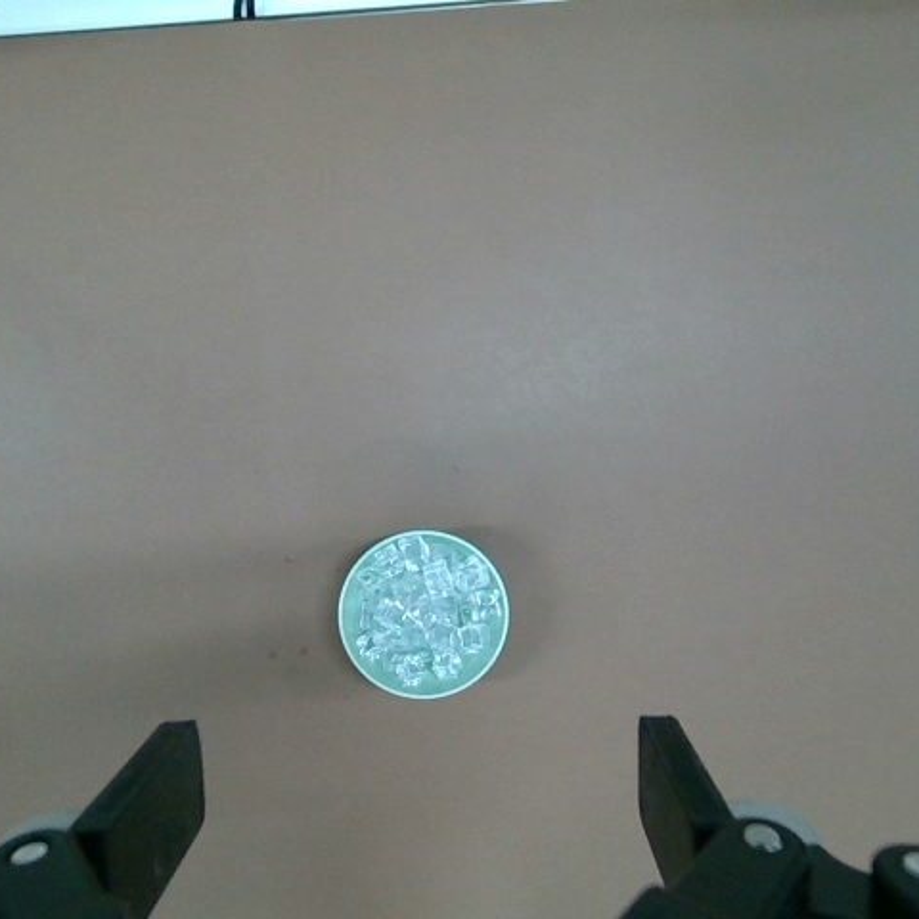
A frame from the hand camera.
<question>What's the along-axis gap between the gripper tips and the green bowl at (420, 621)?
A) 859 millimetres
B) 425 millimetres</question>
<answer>B)</answer>
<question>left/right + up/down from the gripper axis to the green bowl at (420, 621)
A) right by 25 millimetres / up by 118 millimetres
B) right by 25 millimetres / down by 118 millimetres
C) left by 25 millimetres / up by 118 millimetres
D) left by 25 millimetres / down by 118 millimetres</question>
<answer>D)</answer>
